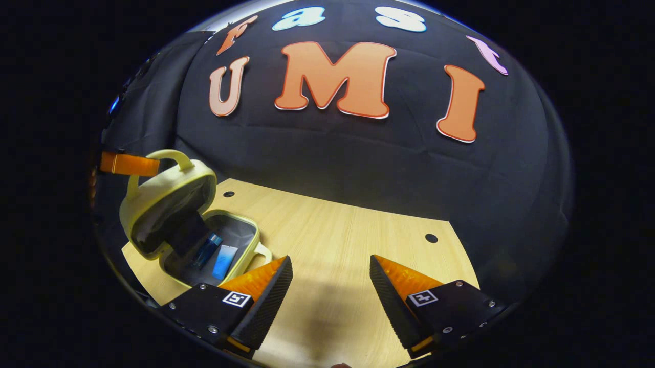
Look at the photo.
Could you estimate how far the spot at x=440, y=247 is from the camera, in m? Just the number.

0.468

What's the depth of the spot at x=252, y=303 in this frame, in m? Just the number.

0.073

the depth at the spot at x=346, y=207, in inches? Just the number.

25.1

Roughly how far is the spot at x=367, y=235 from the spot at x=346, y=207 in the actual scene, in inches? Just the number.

6.7

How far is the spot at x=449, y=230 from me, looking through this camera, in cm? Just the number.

54.6

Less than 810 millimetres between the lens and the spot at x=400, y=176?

yep

